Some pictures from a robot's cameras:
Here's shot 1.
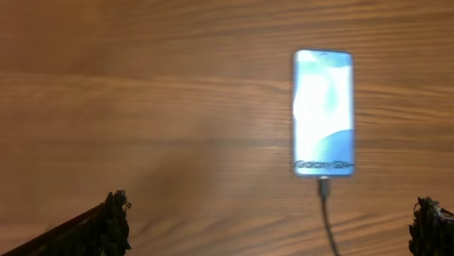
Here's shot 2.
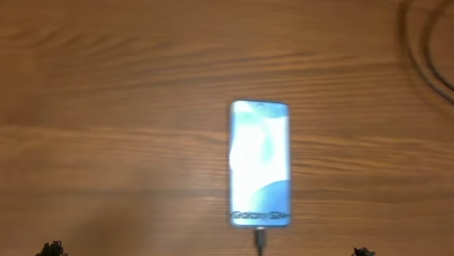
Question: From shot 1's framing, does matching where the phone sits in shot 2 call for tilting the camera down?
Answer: no

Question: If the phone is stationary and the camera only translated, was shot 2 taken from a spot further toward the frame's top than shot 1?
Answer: yes

